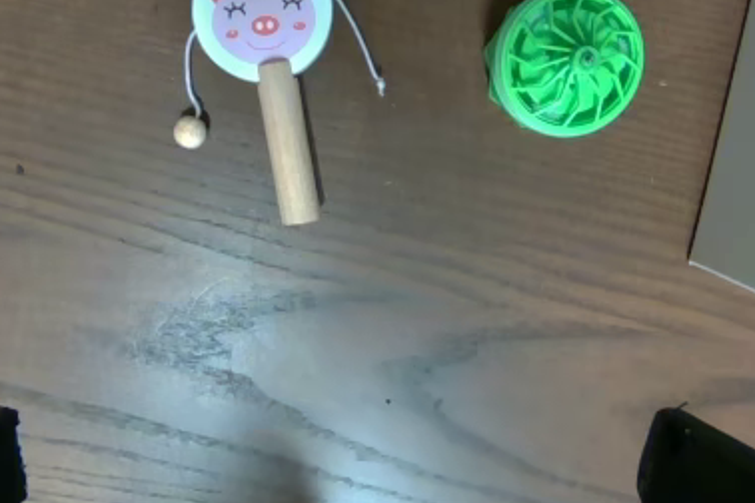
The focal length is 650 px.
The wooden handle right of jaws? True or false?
false
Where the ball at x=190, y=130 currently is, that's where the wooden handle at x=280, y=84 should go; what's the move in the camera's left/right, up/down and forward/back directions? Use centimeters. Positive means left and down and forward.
[+3.4, +1.5, +0.8]
